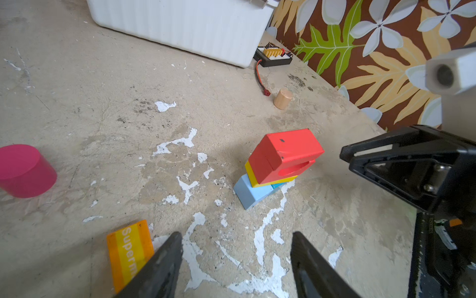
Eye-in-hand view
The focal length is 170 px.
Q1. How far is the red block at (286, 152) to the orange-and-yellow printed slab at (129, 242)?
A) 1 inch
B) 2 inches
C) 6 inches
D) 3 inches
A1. C

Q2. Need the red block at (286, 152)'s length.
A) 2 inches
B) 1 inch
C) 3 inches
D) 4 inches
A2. C

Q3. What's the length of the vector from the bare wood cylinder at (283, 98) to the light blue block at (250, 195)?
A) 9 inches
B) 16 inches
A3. A

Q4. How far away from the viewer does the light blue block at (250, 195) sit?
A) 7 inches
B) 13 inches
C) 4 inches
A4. A

